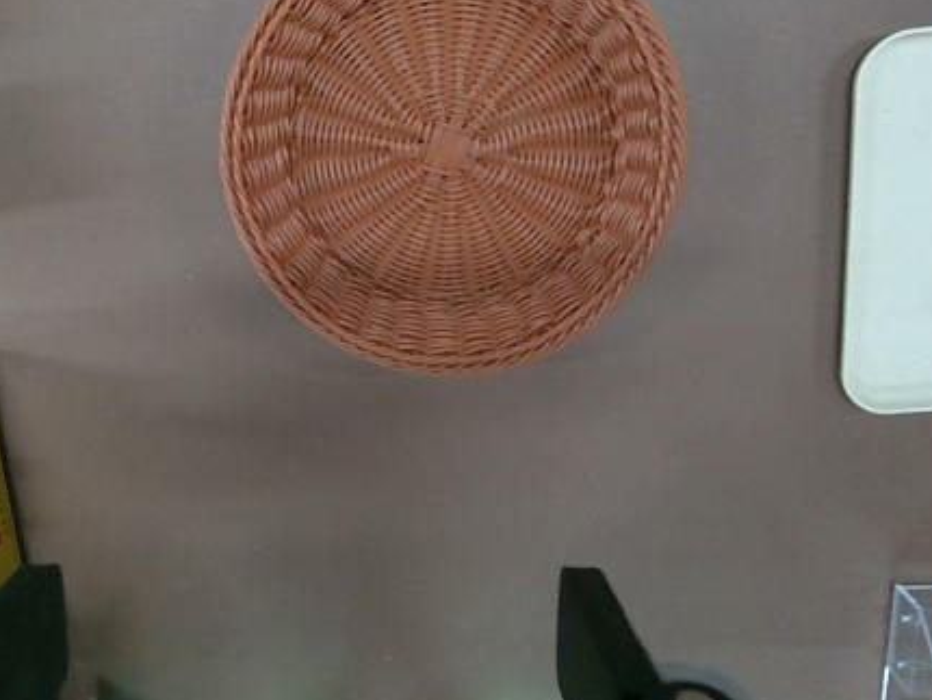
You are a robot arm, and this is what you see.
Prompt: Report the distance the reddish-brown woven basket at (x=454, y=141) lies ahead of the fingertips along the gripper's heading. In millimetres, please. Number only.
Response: 430

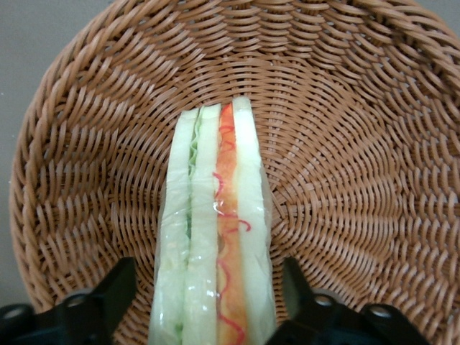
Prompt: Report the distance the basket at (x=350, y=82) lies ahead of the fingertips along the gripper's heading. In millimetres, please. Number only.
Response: 47

